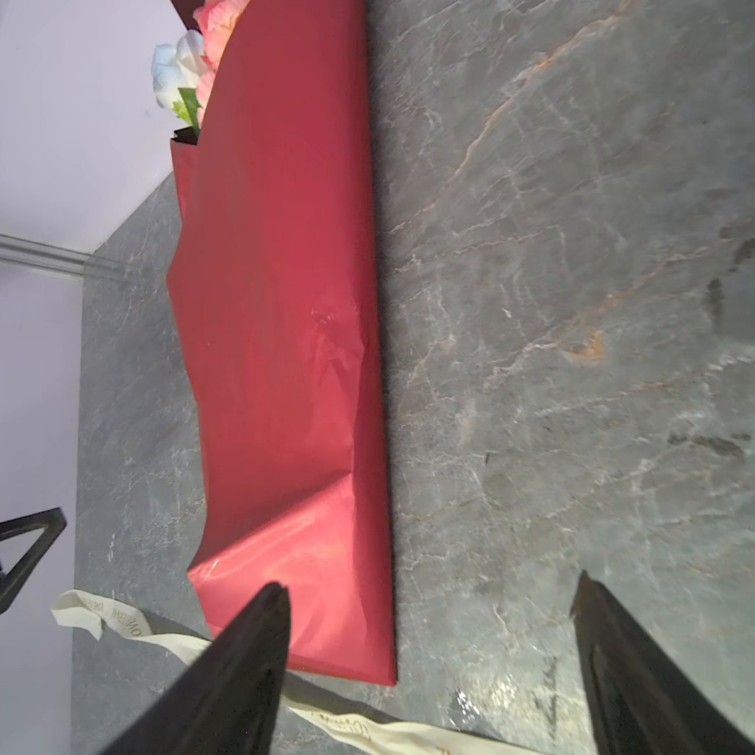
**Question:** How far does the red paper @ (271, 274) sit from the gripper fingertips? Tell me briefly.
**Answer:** The red paper @ (271, 274) is located 24.0 cm from the end effector's fingertips.

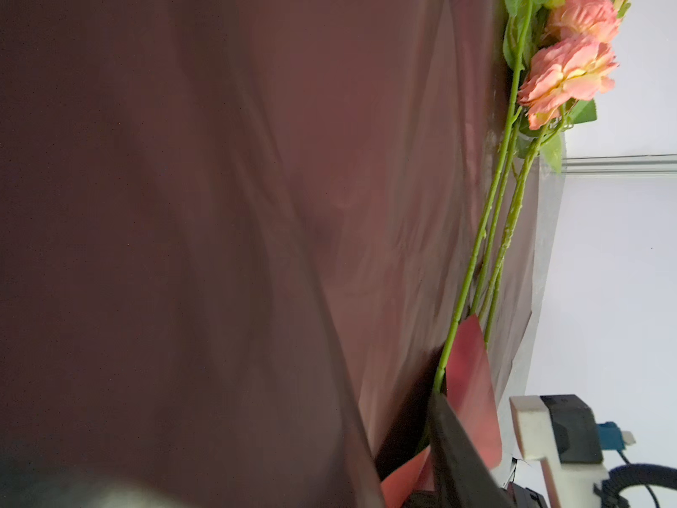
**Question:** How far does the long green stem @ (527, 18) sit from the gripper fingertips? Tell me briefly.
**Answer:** The long green stem @ (527, 18) is located 30.8 cm from the end effector's fingertips.

